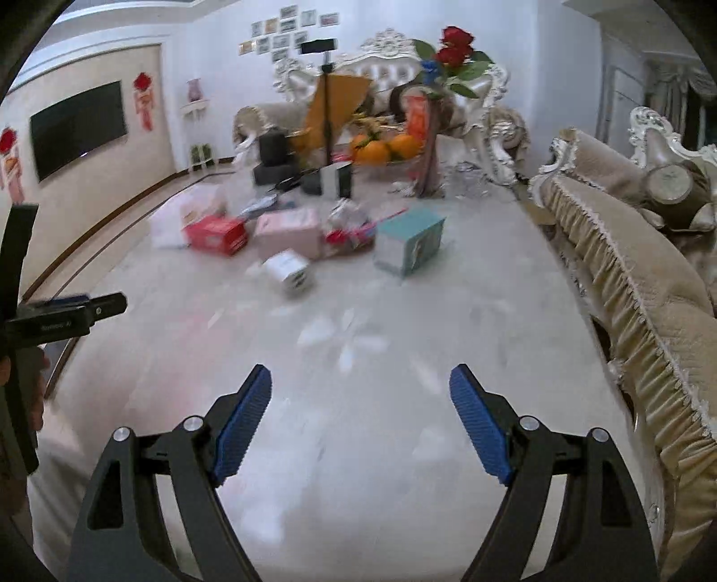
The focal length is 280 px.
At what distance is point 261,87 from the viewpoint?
2.349 meters

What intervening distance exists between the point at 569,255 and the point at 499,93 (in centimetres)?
131.5

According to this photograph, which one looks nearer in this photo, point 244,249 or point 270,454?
point 270,454

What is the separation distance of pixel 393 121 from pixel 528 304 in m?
0.939

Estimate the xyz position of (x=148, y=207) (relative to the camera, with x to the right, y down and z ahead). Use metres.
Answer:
(-2.268, -0.947, 2.159)

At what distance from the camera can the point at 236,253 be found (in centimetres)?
36.4

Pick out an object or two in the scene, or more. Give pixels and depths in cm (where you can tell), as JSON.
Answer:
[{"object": "crumpled wrapper", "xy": [350, 224], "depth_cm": 36.4}, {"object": "fringed sofa", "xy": [628, 251]}, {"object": "red box", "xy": [215, 234], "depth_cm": 34.4}, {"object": "teal box", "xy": [410, 242], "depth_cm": 29.4}, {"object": "small white box", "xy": [291, 271], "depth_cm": 28.1}, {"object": "pink box", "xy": [289, 233], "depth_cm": 31.3}]

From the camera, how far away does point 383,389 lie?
207 millimetres

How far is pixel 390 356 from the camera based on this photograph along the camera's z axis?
9.13 inches

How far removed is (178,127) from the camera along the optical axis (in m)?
2.447

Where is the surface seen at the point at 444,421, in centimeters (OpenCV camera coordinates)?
(6.1, 9.3, 18.3)

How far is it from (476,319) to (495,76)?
6.610 feet

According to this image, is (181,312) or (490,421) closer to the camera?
(490,421)

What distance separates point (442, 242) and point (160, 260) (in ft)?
1.464

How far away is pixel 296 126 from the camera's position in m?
1.615

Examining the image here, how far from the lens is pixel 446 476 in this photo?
5.93 inches

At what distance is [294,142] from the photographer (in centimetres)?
63.2

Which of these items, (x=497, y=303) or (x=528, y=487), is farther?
(x=497, y=303)
